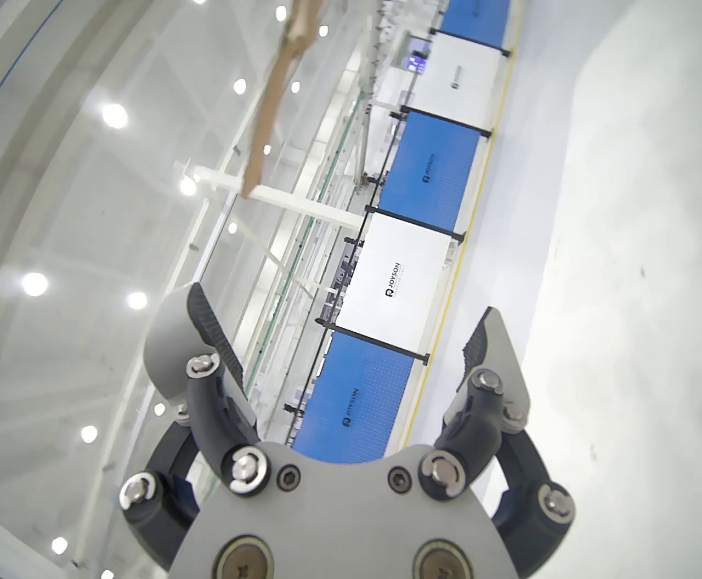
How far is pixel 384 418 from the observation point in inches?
104.91

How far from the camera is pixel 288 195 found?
3.35 meters

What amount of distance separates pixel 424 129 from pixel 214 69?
308.8cm

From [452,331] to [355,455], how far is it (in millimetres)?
1584

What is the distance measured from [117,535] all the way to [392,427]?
4683mm

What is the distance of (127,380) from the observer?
375.9 centimetres

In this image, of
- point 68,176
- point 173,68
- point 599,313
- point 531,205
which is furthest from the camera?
point 173,68

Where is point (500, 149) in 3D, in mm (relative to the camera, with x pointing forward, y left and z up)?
(2703, -1690, 1565)

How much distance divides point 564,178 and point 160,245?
4.49m

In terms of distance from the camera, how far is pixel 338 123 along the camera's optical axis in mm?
5704

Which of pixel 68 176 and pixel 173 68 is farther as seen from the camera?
pixel 173 68

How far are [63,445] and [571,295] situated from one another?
5064mm

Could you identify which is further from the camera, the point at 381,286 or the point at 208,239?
the point at 208,239

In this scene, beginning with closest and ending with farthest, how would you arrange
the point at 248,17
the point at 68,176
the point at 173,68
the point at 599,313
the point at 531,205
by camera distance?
the point at 599,313 < the point at 531,205 < the point at 68,176 < the point at 173,68 < the point at 248,17

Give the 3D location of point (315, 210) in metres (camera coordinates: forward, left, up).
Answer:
(3.296, 0.329, 1.081)

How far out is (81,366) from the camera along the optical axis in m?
3.12

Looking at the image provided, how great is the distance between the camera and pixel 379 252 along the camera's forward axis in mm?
2924

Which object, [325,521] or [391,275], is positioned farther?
[391,275]

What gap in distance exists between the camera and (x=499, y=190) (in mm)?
2375

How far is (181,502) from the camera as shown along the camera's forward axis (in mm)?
70

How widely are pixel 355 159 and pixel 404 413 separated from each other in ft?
17.57

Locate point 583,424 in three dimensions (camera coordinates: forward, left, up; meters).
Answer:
(0.240, -0.237, -0.125)

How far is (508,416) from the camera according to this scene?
86 millimetres
